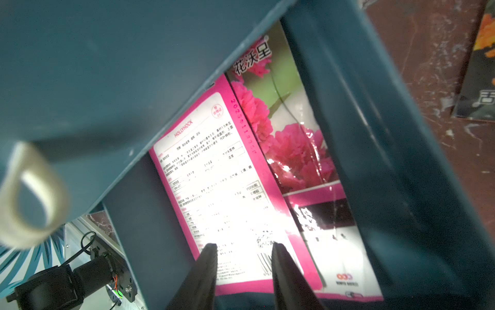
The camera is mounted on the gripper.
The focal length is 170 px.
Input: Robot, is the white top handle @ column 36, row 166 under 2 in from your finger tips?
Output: nope
